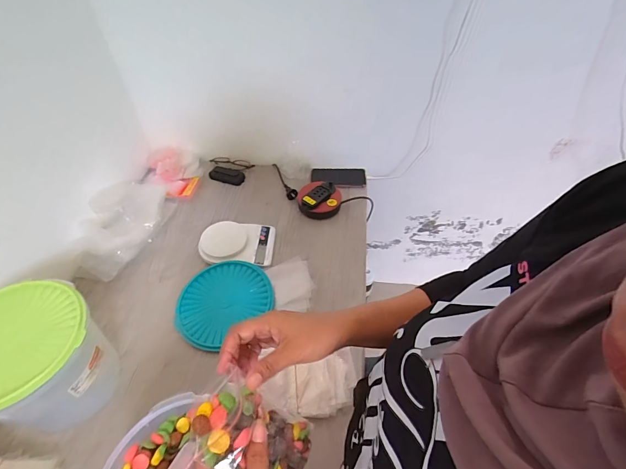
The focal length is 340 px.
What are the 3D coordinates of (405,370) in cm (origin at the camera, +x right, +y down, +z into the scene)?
(8.0, 11.8, 29.6)

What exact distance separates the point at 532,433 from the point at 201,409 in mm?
268

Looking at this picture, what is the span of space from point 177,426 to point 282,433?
0.20 m

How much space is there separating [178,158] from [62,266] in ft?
1.64

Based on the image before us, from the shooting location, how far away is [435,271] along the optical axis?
144.4 centimetres

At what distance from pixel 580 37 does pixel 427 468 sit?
104.0 cm

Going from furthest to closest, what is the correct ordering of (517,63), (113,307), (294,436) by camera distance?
(517,63) > (113,307) > (294,436)

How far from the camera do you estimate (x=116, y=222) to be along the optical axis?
0.85m

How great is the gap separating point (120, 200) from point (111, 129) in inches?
12.76

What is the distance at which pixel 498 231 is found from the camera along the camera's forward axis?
1.25 meters

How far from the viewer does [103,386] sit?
0.65 metres

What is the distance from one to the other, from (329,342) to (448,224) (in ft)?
3.39

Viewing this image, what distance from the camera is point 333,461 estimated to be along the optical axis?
56.8cm

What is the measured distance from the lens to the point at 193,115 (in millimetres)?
1016

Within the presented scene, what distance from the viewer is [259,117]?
1.08 metres

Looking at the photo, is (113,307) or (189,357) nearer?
(189,357)

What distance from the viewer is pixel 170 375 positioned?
67.9cm

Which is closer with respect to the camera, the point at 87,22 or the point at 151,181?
the point at 87,22

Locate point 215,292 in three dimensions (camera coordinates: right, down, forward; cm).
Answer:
(-21.8, 12.8, 75.7)

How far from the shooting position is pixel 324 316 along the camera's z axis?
385 mm

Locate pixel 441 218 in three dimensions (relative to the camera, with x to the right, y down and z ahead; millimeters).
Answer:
(468, -58, 1238)

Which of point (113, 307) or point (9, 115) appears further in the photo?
point (9, 115)

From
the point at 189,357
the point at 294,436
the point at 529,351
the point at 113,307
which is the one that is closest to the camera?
the point at 529,351
